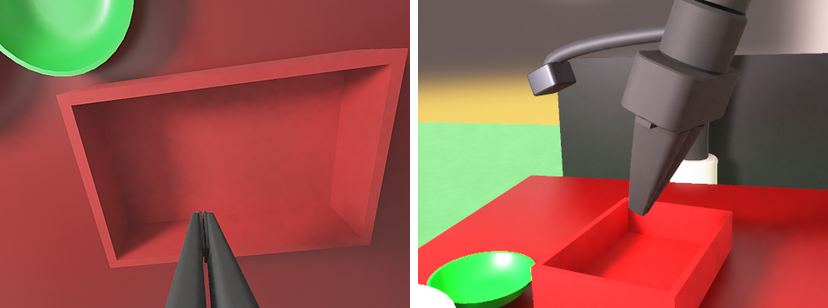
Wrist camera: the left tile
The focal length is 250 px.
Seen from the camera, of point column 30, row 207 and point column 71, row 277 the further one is point column 71, row 277.
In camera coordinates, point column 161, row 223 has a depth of 0.229 metres.
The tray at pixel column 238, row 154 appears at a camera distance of 0.211 metres.
